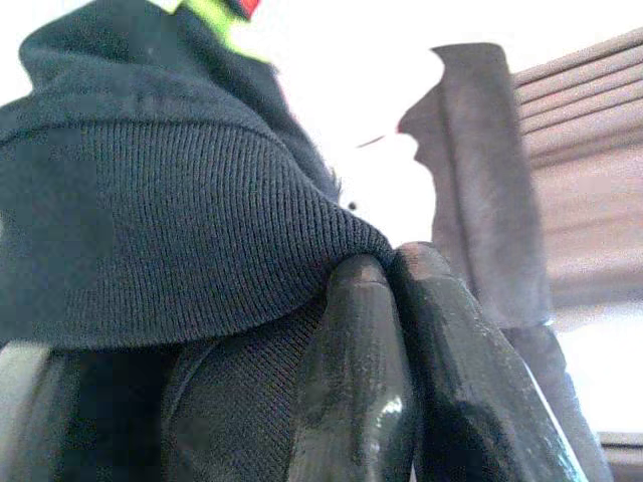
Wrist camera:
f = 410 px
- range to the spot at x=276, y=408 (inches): 3.3
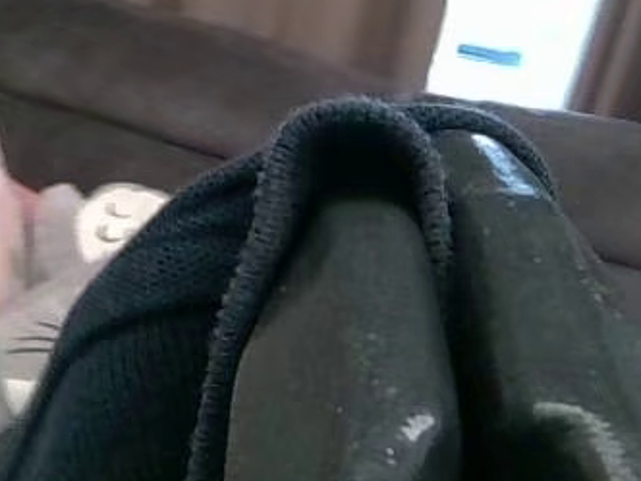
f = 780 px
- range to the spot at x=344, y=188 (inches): 3.1
